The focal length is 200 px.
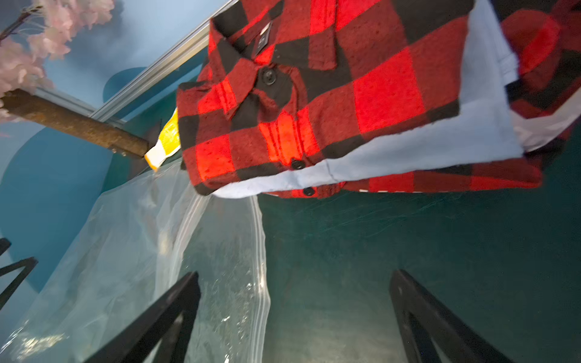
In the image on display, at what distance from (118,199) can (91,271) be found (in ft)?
0.58

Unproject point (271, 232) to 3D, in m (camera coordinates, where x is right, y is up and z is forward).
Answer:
(-0.025, -0.079, 0.293)

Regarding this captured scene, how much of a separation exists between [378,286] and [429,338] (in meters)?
0.16

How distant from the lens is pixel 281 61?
0.17 meters

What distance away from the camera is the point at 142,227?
469mm

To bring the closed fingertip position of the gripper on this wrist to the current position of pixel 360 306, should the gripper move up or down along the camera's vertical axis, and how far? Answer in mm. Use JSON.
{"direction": "down", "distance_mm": 78}

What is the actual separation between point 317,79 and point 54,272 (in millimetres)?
936

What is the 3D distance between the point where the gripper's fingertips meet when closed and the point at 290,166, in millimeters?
100

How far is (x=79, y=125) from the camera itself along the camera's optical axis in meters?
0.47

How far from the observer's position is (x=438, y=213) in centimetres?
20.2

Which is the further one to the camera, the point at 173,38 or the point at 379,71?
the point at 173,38

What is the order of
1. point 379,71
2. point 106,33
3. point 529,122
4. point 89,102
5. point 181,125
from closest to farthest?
point 379,71, point 529,122, point 181,125, point 106,33, point 89,102

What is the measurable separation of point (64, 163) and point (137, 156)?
12.33 inches

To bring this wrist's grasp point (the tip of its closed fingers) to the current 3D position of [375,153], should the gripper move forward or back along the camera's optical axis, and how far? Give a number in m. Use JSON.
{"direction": "forward", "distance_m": 0.066}

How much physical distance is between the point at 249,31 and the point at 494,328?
0.34m

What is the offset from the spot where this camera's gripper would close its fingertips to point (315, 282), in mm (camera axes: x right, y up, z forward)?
(30, -69, 145)

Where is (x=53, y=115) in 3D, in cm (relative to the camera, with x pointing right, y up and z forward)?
(-51.0, 11.6, 43.8)

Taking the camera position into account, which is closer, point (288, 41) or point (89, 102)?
point (288, 41)

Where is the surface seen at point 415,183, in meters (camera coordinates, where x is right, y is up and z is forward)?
(0.109, -0.008, 0.175)

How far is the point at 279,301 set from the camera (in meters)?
0.26

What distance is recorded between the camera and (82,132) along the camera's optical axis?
481mm

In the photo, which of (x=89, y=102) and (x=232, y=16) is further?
(x=89, y=102)

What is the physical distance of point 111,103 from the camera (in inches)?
25.58

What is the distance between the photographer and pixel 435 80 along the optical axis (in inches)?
4.51

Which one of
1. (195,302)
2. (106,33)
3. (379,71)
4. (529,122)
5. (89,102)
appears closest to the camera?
(195,302)

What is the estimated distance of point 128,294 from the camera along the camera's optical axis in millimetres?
415

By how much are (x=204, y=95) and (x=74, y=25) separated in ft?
1.26
